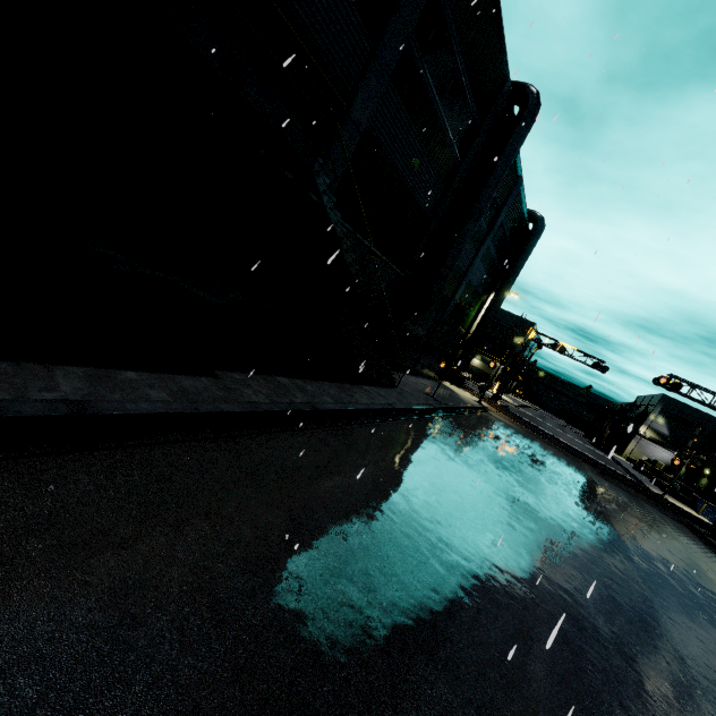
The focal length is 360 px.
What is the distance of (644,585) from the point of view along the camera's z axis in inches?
375

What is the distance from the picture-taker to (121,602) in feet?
9.67

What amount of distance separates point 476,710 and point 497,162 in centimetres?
2026

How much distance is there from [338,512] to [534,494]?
981 cm

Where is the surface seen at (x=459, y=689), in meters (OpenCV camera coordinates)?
(1.05, 3.44, 3.76)

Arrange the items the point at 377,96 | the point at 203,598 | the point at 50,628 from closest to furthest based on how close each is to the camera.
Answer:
the point at 50,628
the point at 203,598
the point at 377,96

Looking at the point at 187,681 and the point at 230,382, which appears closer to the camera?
the point at 187,681

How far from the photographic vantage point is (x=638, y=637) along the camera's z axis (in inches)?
264

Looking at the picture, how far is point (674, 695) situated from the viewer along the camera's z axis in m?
5.56

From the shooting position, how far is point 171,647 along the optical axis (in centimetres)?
282

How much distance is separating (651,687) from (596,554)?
4966 mm

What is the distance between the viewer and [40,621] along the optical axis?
2571 millimetres

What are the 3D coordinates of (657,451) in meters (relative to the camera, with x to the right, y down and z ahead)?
(58.56, 18.34, 70.77)

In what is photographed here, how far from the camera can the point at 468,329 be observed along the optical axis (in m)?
32.0

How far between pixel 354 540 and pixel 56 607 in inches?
135

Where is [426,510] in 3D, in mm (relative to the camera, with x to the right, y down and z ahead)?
(1383, 3076, 7293)

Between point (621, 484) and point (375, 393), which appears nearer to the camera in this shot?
point (375, 393)

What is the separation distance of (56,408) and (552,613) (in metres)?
7.89

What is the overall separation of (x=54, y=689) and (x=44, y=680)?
9 cm

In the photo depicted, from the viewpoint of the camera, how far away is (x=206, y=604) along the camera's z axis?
328 cm

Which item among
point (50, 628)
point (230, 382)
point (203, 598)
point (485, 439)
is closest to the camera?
point (50, 628)

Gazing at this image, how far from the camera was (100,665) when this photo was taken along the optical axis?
251cm
